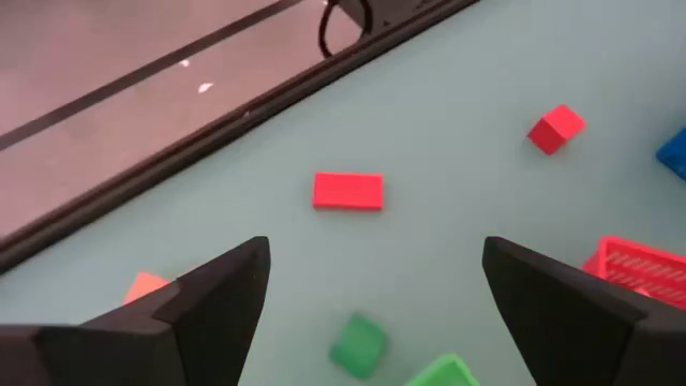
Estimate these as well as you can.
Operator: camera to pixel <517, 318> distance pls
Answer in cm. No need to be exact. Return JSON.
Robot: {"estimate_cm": 9}
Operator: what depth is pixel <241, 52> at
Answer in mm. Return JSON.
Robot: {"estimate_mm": 1543}
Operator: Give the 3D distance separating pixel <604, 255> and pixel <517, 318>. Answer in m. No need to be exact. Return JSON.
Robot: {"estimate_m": 0.19}
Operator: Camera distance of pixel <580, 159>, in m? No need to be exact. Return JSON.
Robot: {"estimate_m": 0.33}
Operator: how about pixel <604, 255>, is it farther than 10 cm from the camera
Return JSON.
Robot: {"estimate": true}
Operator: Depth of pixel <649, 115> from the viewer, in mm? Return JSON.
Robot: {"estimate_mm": 347}
